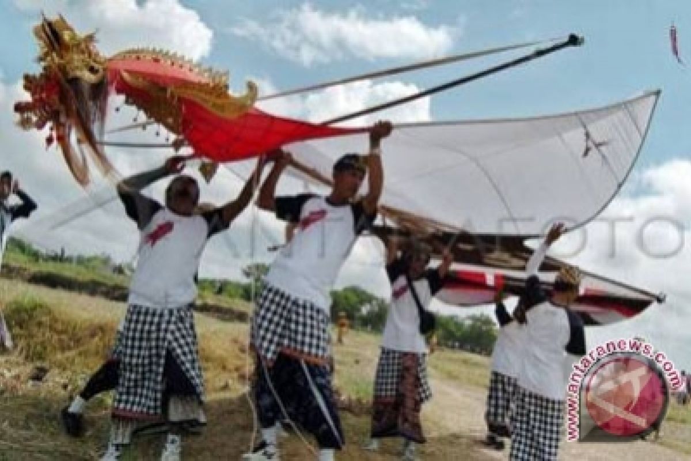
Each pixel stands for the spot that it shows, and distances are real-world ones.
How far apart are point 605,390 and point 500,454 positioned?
98cm

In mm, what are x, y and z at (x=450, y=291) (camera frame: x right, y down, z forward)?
(856, 502, 7250)

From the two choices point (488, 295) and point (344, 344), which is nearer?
point (488, 295)

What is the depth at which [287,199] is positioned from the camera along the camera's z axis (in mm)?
4844

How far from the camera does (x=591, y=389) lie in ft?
22.6

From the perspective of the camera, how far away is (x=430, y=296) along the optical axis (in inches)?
241

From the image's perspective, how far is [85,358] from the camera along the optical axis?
6836 millimetres

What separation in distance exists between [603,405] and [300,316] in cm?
366

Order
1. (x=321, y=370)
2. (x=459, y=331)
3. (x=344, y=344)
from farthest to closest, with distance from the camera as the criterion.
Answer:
(x=459, y=331) > (x=344, y=344) > (x=321, y=370)

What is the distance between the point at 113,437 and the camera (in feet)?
16.3

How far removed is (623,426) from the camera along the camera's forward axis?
752cm

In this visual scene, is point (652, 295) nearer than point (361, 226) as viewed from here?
No

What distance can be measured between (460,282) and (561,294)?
1500mm

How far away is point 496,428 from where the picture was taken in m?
7.06

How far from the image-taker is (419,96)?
16.2ft

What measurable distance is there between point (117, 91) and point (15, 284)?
5.84 metres

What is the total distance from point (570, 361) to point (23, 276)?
822 centimetres

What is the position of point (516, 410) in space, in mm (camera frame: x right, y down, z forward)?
(1115, 1168, 5766)

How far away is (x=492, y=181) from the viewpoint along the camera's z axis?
6.00m

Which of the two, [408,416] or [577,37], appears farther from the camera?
[408,416]

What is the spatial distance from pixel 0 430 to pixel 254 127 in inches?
91.0

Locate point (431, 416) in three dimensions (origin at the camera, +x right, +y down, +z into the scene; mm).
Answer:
(752, 1633, 7785)

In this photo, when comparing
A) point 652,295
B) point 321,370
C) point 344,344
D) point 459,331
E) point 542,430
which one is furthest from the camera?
point 459,331
